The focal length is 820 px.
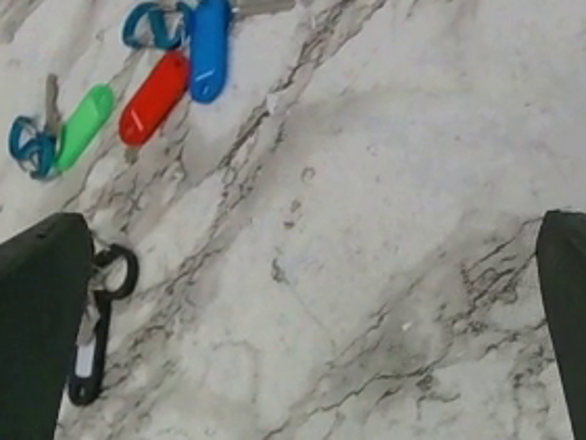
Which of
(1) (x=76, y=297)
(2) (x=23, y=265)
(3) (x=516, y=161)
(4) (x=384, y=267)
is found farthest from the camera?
(4) (x=384, y=267)

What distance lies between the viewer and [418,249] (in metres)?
0.26

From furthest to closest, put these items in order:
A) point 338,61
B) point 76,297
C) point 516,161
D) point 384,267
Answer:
1. point 338,61
2. point 384,267
3. point 516,161
4. point 76,297

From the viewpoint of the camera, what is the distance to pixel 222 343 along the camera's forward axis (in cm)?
30.7

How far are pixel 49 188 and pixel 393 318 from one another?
21.4 centimetres

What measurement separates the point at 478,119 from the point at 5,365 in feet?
0.57

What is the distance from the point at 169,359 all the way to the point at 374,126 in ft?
0.40

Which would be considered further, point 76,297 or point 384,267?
point 384,267

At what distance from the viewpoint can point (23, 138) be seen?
43.2 centimetres

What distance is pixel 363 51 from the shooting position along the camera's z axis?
28.7cm

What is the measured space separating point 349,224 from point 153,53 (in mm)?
147

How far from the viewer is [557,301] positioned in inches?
5.53

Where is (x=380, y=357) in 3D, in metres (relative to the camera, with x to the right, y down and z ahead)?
(0.028, 0.042, 0.260)

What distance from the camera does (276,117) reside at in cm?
31.1

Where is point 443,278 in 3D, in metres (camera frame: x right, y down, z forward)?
(0.046, 0.017, 0.249)

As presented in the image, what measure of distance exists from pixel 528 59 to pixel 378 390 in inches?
4.39

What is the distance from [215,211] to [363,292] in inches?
3.18

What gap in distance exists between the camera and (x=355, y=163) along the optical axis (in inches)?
11.04

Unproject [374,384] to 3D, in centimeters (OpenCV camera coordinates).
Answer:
(2.5, 5.0, 26.0)

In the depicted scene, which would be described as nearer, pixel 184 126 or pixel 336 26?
pixel 336 26

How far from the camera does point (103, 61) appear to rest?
397 millimetres

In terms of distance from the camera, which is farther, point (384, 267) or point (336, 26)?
point (336, 26)

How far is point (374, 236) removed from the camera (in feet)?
0.89
